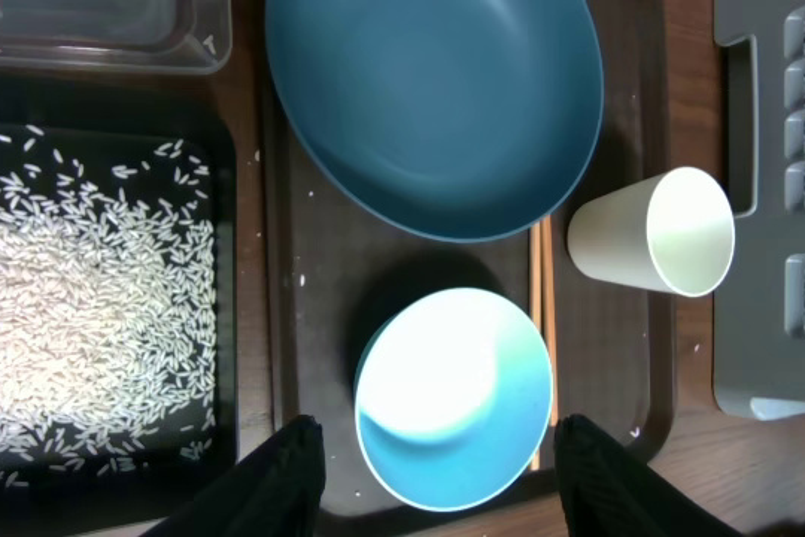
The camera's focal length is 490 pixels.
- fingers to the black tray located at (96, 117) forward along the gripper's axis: 15.5cm
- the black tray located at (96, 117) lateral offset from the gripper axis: Left: 15.4cm
